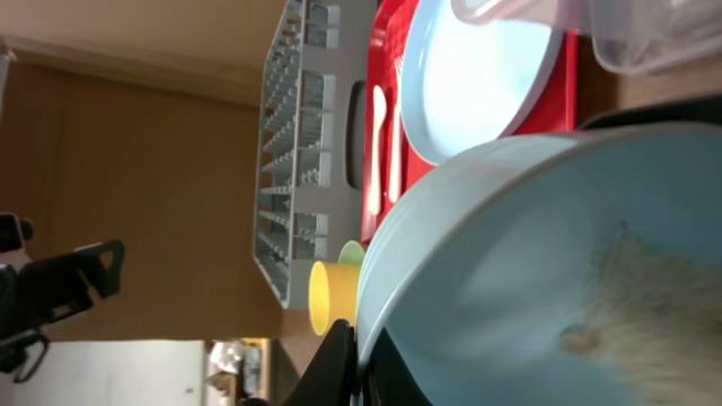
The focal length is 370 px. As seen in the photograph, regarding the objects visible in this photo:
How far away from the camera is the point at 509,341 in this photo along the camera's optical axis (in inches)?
5.49

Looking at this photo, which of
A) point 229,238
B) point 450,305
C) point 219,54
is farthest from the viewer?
point 229,238

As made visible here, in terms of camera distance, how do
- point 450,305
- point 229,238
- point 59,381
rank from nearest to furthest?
point 450,305, point 229,238, point 59,381

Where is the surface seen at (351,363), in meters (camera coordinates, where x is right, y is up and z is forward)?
(-0.001, -0.033, 0.075)

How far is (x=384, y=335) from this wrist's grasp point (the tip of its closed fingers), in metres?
0.017

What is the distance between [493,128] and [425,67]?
0.126m

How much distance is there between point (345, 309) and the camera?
354mm

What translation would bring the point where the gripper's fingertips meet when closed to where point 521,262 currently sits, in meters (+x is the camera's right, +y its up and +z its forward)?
(0.059, 0.013, 0.035)

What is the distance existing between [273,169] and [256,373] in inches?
62.35

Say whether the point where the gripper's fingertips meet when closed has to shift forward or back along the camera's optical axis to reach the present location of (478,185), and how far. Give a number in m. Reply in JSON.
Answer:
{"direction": "back", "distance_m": 0.018}

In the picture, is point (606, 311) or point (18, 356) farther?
point (18, 356)

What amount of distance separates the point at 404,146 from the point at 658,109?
0.829 ft

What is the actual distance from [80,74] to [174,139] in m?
0.283

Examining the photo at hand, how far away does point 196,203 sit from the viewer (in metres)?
1.043

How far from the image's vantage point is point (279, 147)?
0.910 metres

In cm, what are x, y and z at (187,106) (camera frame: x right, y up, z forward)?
(-49.2, 27.6, 105.7)

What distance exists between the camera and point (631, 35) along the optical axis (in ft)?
0.588

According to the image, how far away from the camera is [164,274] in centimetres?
100.1

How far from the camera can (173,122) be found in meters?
1.040

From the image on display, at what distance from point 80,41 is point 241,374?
188.3cm

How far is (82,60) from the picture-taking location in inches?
37.07

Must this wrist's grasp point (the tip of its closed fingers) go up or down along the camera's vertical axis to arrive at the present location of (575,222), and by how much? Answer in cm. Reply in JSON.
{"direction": "up", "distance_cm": 2.8}

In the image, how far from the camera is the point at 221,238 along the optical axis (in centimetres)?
105.8

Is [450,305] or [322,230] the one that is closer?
[450,305]

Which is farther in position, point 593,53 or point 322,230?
point 322,230

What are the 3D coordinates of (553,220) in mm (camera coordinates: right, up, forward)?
(67, -6, 124)
